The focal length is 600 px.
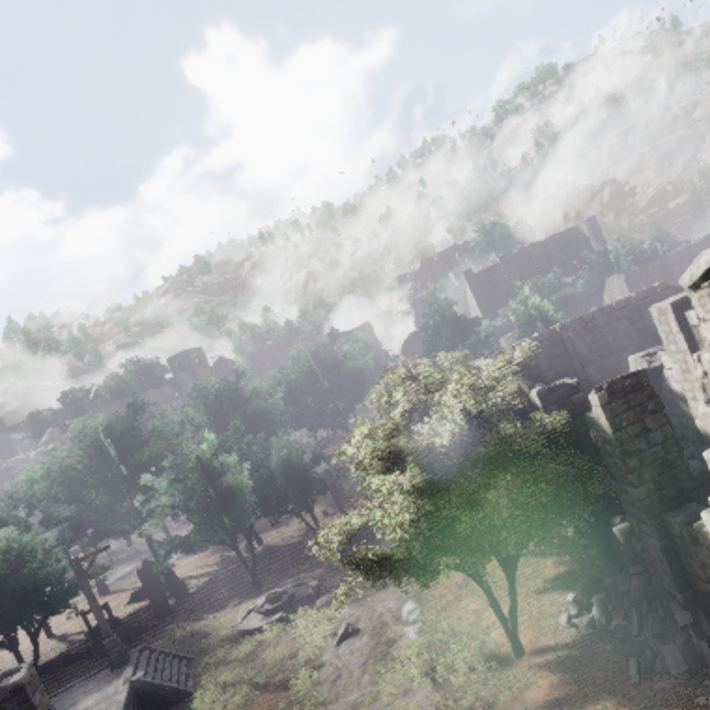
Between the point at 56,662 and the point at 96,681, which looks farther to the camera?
the point at 56,662

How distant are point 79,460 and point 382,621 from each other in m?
29.5

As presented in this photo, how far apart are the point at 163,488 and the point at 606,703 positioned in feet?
82.1

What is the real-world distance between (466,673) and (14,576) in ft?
84.3

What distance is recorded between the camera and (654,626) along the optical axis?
13.2 m

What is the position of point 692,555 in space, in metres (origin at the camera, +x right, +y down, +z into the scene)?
(7.34, 4.38, 12.26)

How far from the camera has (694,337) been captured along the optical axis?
1773 cm

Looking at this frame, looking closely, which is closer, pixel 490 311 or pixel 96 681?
pixel 96 681

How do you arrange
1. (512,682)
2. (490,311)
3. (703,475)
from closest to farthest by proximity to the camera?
(512,682) < (703,475) < (490,311)

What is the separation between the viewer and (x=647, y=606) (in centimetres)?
1400

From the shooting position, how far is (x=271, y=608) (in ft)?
89.6

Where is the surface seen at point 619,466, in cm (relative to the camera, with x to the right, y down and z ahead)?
(620, 262, 1340)

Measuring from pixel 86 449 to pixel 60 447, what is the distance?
1607mm

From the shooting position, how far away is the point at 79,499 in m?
42.8

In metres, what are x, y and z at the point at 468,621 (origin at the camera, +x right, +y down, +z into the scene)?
(3.71, 8.67, 18.92)

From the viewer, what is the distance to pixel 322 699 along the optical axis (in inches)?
714

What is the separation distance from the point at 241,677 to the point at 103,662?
13.6 meters

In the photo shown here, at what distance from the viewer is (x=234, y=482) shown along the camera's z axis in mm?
32072

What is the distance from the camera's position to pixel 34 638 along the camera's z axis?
3120 cm

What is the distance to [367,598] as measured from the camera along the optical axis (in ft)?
81.6

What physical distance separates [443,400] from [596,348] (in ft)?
52.0

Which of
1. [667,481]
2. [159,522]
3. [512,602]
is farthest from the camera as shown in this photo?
[159,522]

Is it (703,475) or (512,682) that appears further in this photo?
(703,475)
